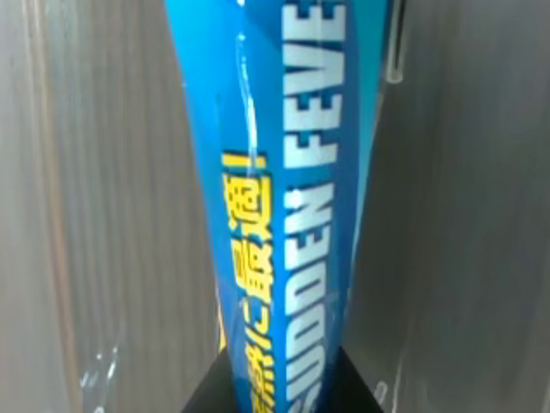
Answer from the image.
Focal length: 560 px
The photo places the point at <486, 259> at a depth of 0.192 m.
The photo places the point at <394, 394> at a depth of 0.206 m.
The photo places the point at <82, 349> at a depth of 0.179 m.
The photo places the point at <448, 151> at a depth of 0.175 m.
